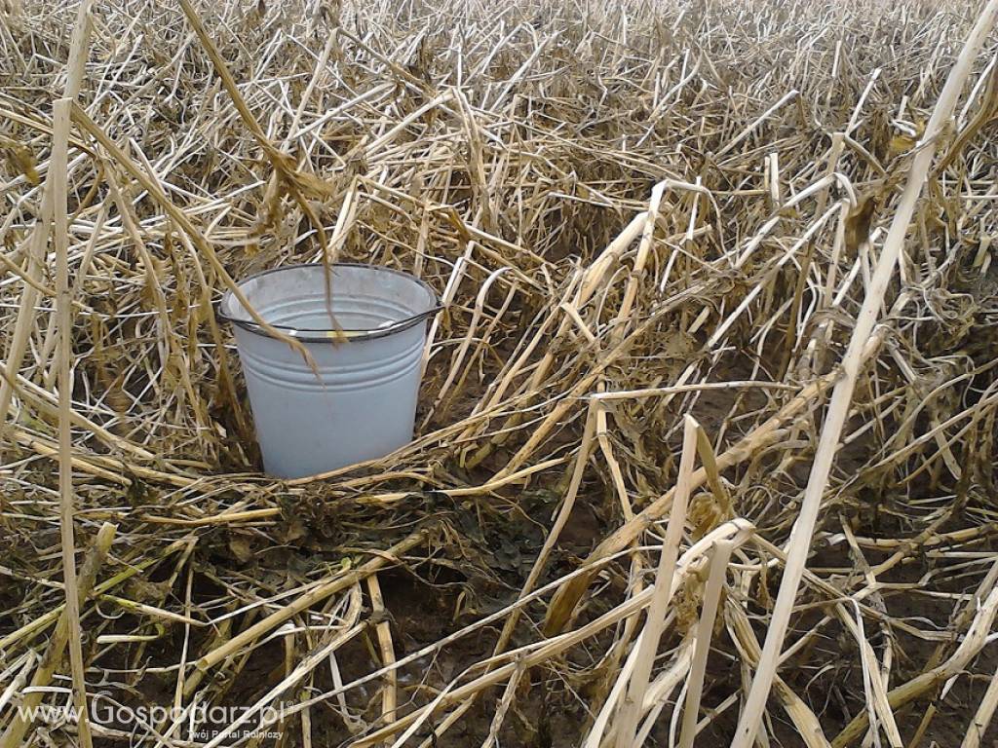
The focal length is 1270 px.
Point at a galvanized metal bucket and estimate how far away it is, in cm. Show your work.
Pixel: (344, 363)
Opposite edges: (306, 474), (352, 265)
Span in the image = sqrt((352 - 306)^2 + (474 - 265)^2) = 214 px
Actual span ≈ 29.2 cm
Depth = focal length * actual span / span in the image = 1270 * 29.2 / 214 = 173.3 cm
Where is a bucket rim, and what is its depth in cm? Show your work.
Pixel: (330, 332)
Opposite edges: (216, 310), (442, 306)
Span in the image = sqrt((442 - 216)^2 + (310 - 306)^2) = 226 px
Actual span ≈ 29.3 cm
Depth = focal length * actual span / span in the image = 1270 * 29.3 / 226 = 164.7 cm
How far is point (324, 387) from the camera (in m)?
1.663
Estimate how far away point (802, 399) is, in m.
1.286
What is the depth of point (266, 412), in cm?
171.4
